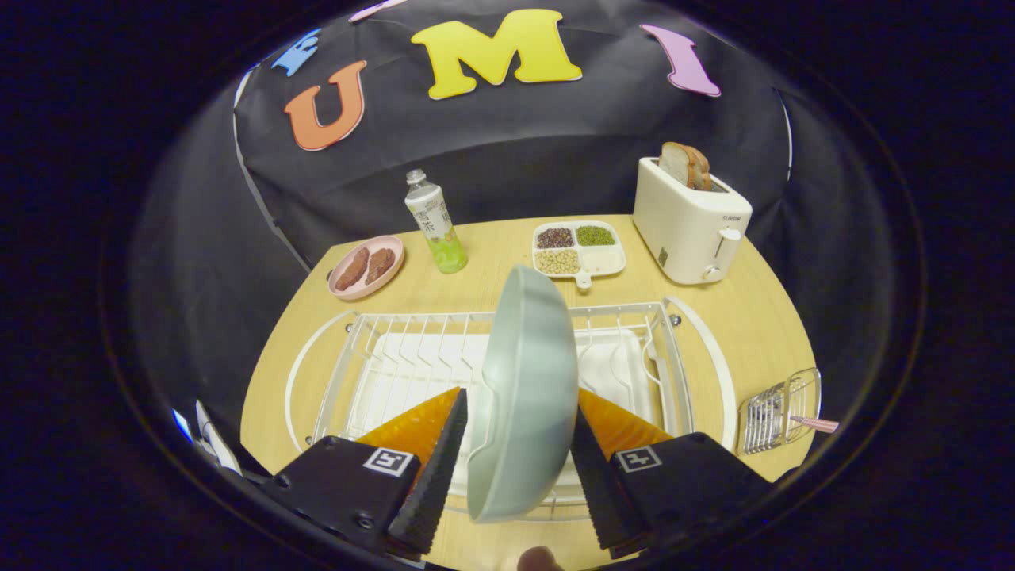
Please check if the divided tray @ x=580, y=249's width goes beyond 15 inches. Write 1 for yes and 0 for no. 0
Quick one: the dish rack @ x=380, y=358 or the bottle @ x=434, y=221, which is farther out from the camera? The bottle
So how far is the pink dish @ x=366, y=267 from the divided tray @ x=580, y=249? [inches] 18.7 inches
